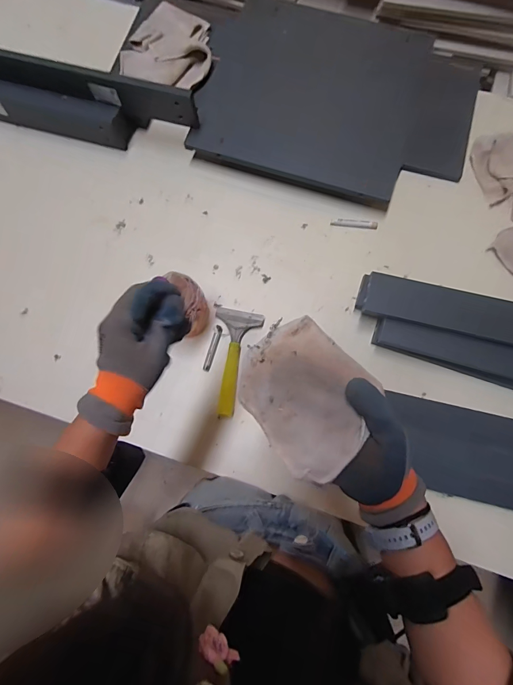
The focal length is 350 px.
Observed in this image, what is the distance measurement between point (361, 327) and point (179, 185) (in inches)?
20.49

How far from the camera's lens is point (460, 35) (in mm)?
1278

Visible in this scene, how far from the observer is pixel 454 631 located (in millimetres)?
324

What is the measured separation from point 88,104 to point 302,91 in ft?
1.60

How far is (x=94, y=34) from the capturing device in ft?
3.36

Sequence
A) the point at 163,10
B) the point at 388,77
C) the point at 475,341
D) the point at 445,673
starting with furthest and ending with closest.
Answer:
the point at 163,10 > the point at 388,77 > the point at 475,341 > the point at 445,673

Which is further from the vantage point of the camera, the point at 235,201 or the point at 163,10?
the point at 163,10

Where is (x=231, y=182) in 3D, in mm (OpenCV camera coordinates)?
(-57, -368, 795)

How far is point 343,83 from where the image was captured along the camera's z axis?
0.76 metres

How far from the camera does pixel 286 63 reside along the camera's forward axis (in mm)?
784

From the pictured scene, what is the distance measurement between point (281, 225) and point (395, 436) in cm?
56.9

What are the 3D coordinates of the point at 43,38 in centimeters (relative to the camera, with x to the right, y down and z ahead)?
(-59.5, -85.2, 97.0)

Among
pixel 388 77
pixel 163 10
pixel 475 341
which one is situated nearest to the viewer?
pixel 475 341

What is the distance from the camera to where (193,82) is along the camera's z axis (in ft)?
2.62

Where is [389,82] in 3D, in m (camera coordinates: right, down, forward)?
(0.293, -0.575, 0.766)

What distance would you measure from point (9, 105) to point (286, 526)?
1058 mm

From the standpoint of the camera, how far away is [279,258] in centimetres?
74.8

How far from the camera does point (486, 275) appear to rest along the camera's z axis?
72.9 cm

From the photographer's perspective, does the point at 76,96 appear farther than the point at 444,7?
No

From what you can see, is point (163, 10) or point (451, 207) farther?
point (163, 10)

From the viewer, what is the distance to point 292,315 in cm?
71.7

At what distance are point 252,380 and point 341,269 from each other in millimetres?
463

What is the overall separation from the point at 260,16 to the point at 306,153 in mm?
398
